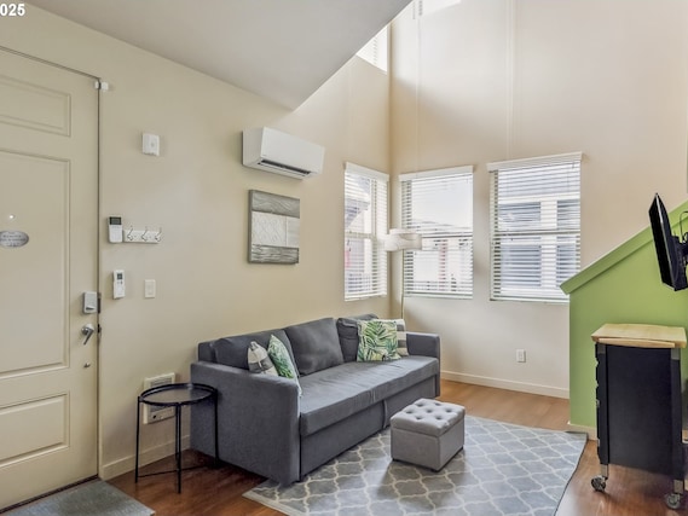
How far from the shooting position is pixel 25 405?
2639 mm

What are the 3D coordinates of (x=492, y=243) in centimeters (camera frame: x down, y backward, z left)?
(-16, -499, -164)

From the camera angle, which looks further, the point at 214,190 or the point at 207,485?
the point at 214,190

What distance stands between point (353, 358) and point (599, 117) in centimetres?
333

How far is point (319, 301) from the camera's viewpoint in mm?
4670

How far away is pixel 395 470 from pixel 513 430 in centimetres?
123

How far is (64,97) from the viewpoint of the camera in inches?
110

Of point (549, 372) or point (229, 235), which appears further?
point (549, 372)

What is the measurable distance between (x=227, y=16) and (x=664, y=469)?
12.8ft

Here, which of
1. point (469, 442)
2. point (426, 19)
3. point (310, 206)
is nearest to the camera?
point (469, 442)

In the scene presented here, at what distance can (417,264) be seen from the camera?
5.61 metres

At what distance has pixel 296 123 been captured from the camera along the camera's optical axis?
14.3 feet

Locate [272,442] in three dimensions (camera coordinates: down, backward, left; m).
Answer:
(1.11, -2.76, 0.43)

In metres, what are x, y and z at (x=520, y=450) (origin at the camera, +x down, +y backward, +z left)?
(1.39, -3.26, -1.27)

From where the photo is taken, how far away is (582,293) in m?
3.59

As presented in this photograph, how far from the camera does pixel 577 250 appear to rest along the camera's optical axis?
452 cm

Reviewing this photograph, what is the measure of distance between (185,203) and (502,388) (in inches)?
146

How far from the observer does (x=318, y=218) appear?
4635mm

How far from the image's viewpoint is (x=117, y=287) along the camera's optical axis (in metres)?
2.98

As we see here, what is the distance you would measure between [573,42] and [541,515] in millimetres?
4307

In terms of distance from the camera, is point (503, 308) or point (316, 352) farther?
point (503, 308)

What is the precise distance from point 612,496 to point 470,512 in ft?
2.97

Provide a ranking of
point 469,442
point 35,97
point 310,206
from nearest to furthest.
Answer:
point 35,97, point 469,442, point 310,206
